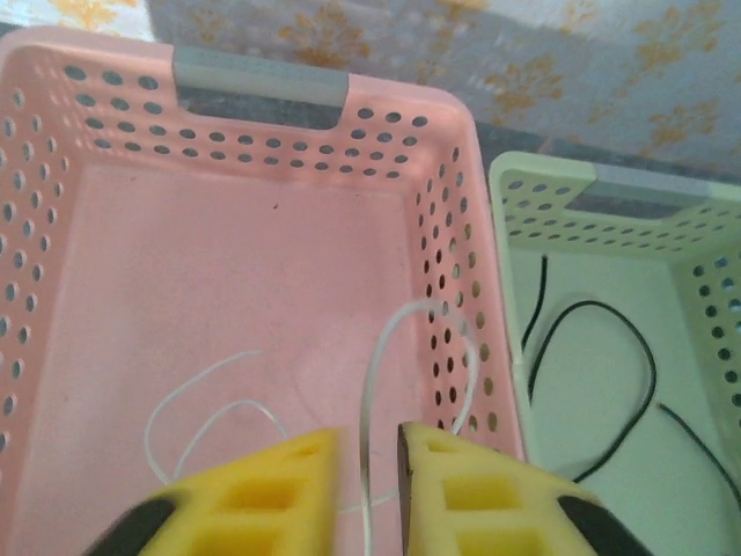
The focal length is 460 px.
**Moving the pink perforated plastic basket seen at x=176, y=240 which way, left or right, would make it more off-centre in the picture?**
left

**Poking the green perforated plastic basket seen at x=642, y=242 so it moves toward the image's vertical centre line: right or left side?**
right

